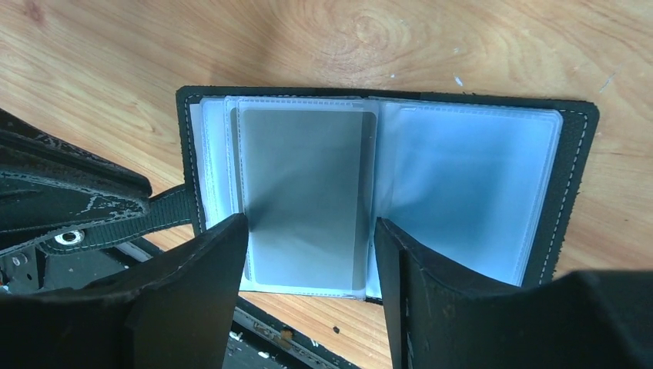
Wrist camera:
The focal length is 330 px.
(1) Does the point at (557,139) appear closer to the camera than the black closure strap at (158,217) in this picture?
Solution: yes
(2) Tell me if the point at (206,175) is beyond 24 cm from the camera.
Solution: no
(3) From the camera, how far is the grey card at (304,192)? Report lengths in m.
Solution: Maybe 0.140 m.
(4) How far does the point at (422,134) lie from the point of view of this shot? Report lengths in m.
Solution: It's 0.126 m away.
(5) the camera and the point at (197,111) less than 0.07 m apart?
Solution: no
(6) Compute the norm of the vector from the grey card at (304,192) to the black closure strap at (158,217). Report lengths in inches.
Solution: It comes to 2.7 in.
